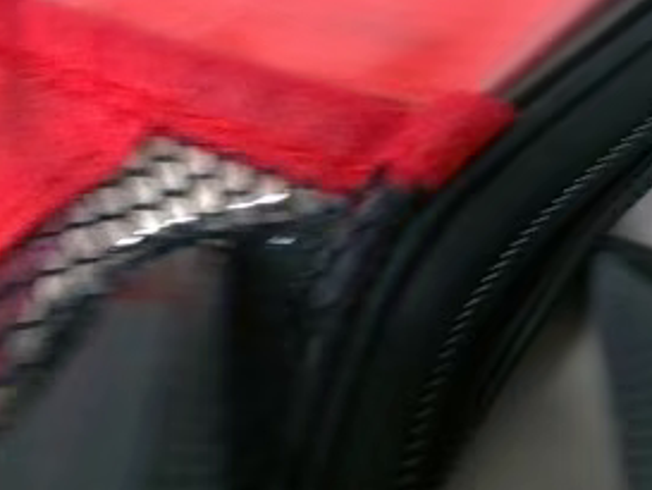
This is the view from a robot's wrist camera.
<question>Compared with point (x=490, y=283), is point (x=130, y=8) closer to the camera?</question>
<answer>nope</answer>
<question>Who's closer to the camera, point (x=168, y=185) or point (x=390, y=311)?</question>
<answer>point (x=390, y=311)</answer>
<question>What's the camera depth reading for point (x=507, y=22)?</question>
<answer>10.3 cm</answer>
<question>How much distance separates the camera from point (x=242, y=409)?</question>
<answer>8.4 cm</answer>
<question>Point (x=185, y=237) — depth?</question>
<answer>10.2 cm</answer>
